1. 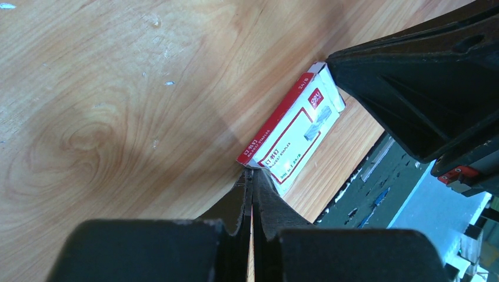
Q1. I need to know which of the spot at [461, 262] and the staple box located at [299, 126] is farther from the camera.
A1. spot at [461, 262]

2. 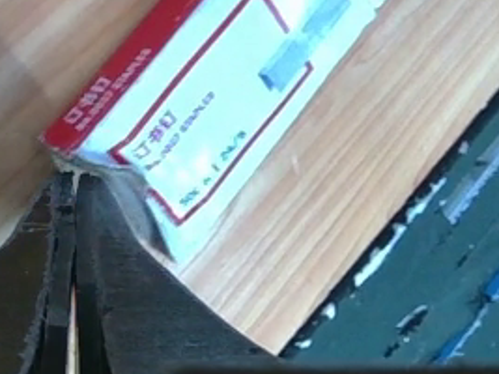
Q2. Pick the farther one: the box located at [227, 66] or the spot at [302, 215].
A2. spot at [302, 215]

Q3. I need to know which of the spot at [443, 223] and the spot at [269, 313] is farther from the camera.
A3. spot at [443, 223]

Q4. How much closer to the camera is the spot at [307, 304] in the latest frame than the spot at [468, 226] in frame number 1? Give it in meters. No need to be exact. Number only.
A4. 0.36

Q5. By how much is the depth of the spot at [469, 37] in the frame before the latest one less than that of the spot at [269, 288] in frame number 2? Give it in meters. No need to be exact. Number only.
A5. 0.12

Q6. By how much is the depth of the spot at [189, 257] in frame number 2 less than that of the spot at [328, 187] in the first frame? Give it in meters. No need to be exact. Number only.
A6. 0.04

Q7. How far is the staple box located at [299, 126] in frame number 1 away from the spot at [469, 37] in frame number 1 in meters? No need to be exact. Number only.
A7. 0.08

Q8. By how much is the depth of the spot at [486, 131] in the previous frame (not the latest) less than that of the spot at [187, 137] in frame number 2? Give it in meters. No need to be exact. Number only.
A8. 0.05

